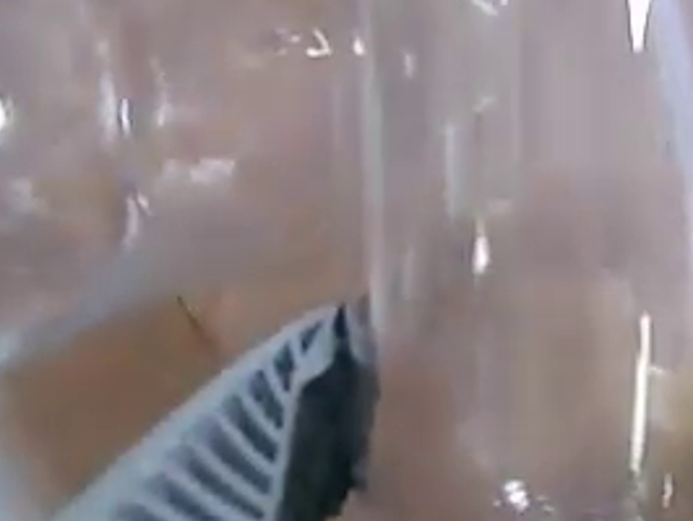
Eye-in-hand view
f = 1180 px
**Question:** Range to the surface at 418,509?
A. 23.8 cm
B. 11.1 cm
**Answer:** B

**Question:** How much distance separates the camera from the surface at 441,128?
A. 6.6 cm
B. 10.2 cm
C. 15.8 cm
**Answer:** B

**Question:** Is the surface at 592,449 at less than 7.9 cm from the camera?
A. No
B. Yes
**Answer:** A

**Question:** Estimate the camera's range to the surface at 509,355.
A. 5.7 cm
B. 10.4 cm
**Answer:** B

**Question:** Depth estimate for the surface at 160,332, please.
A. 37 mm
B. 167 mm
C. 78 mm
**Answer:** B

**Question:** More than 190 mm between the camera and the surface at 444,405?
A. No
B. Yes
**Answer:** A

